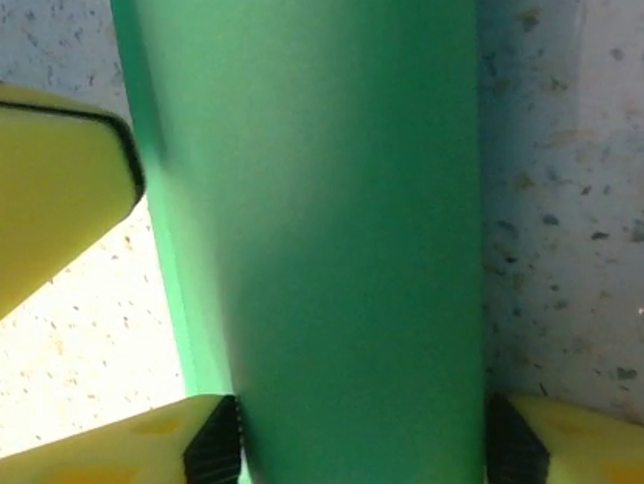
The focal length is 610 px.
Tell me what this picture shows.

A close-up view from a gripper shows a large, smooth green object between its yellow fingers, with a speckled surface behind it.

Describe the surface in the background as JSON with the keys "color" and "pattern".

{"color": "whitish", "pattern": "speckled"}

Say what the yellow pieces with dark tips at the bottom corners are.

They look like the fingers of the gripper.

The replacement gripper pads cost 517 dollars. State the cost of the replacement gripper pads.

The replacement gripper pads cost 517 dollars.

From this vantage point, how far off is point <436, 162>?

Its depth is about 2.7 in.

